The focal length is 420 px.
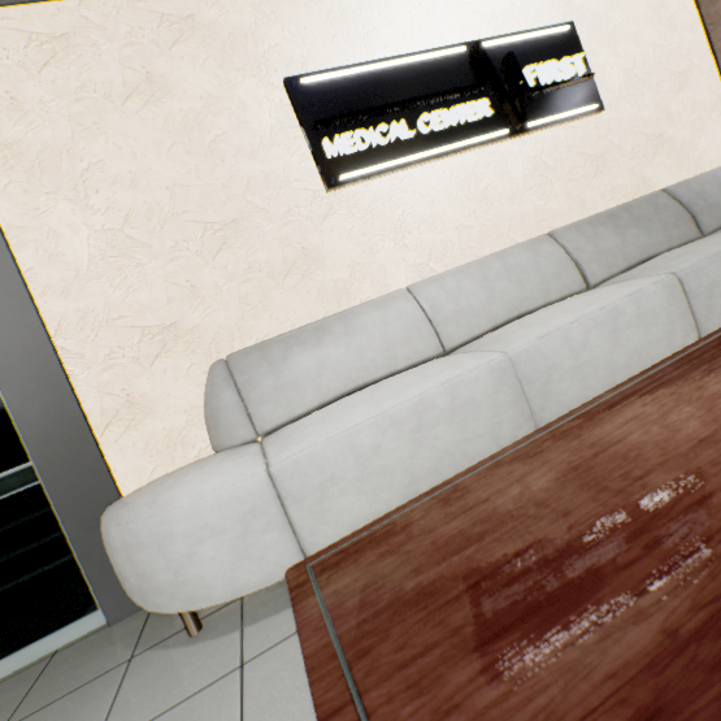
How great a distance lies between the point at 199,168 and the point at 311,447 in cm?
188

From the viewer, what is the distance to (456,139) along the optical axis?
9.64 feet

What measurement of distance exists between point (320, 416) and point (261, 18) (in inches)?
101

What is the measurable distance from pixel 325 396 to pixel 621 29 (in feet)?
13.3

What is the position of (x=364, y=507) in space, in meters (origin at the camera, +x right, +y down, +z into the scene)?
(0.02, 0.61, 1.73)

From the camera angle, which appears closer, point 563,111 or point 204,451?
point 204,451

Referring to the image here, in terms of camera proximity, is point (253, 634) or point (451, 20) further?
point (451, 20)

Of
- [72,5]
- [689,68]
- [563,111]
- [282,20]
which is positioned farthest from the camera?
[689,68]

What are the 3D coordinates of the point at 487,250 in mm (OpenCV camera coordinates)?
(933, -808, 3022)

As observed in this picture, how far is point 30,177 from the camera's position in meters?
2.27

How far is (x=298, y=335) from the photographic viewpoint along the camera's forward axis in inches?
96.1

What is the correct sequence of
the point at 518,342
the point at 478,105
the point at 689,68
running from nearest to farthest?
the point at 518,342
the point at 478,105
the point at 689,68

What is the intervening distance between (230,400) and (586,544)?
194 cm

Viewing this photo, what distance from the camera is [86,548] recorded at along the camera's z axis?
2222 mm

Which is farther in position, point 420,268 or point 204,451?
point 420,268

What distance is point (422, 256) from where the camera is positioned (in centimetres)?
288

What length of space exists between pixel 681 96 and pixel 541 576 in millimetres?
4837

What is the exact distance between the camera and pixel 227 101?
2570 millimetres

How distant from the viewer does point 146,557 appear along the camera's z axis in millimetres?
1693

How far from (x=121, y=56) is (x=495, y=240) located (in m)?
2.62

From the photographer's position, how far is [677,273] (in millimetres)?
2322

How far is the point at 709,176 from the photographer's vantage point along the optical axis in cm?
345

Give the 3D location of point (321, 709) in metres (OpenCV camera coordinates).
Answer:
(-0.05, 0.41, 0.50)
